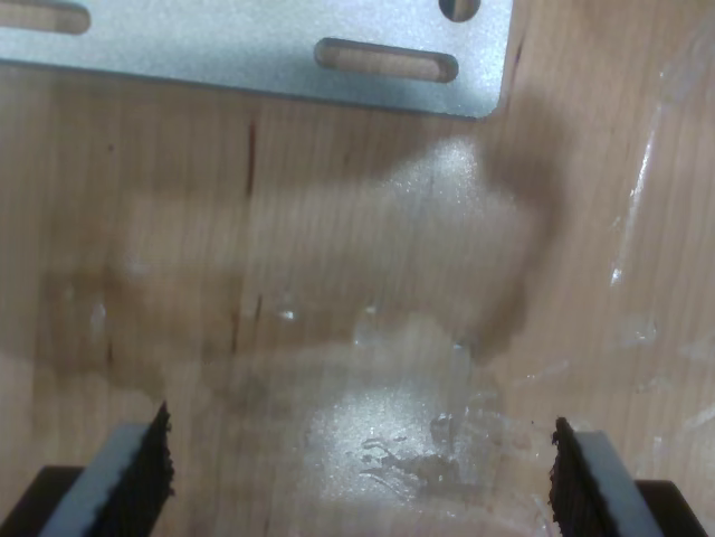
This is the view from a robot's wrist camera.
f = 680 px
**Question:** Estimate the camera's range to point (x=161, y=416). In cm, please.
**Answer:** 15.3 cm

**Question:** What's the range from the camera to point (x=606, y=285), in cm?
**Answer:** 17.1 cm

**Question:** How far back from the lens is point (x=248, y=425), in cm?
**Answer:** 16.3 cm

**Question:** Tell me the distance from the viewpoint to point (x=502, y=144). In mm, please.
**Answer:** 160 mm

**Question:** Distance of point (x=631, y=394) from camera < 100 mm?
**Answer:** no

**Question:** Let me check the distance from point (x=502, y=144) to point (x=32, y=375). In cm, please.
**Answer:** 11.9 cm

